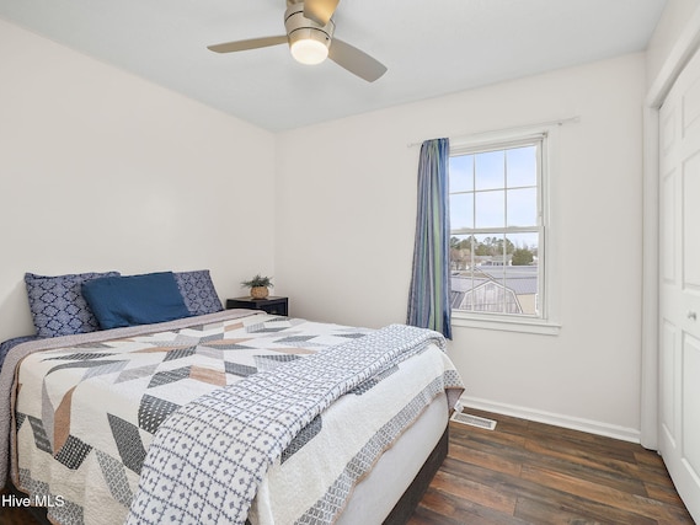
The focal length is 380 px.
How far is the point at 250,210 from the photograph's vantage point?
3.91 m

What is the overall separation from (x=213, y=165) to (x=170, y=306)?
4.83 ft

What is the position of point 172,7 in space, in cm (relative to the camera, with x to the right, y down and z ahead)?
(-98, -141, 208)

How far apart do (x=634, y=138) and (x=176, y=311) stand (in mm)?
3351

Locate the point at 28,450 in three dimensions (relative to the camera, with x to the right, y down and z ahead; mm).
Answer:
(-1452, 850, 1693)

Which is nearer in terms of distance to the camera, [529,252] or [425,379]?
[425,379]

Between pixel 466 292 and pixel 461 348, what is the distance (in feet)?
1.56

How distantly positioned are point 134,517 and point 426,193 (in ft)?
9.24

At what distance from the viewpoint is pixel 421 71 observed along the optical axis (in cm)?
280

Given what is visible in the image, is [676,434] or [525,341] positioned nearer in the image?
[676,434]

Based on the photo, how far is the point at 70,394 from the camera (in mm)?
1479

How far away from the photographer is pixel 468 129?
10.2ft

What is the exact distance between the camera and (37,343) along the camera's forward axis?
1965 mm

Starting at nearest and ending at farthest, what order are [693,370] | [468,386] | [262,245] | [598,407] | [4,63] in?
[693,370] < [4,63] < [598,407] < [468,386] < [262,245]

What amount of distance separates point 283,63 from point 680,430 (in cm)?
320

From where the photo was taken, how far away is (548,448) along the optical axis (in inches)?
94.8

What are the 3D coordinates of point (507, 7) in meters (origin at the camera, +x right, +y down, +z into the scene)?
(0.86, -1.40, 2.09)

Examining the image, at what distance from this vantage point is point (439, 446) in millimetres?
2110

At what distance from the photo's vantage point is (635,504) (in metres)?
1.85

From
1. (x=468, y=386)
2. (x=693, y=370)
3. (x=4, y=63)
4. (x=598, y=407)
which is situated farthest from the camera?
(x=468, y=386)

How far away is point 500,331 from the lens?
9.85 ft

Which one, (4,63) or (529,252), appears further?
(529,252)

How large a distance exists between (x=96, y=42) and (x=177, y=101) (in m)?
0.79
